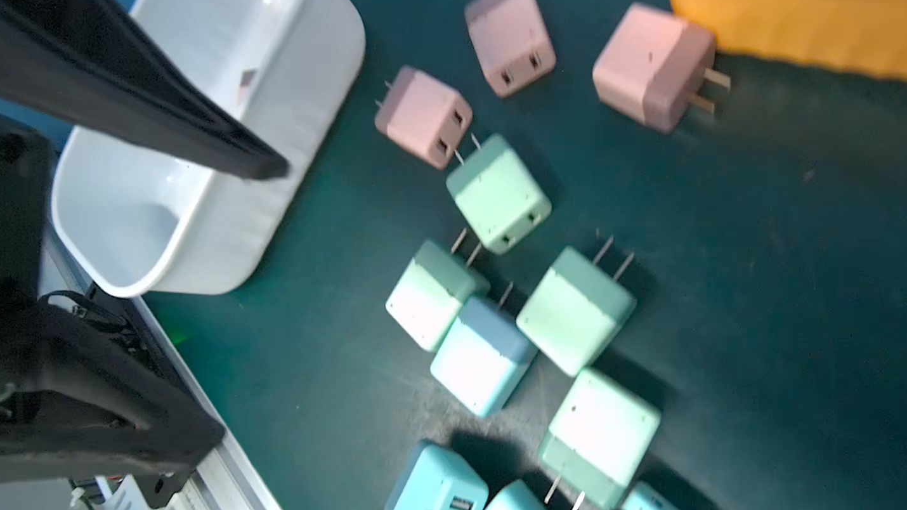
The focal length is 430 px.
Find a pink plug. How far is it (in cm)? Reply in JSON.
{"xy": [422, 118], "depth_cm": 25.3}
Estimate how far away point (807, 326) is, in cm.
19.0
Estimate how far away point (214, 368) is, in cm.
32.1
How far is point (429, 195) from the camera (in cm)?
27.2
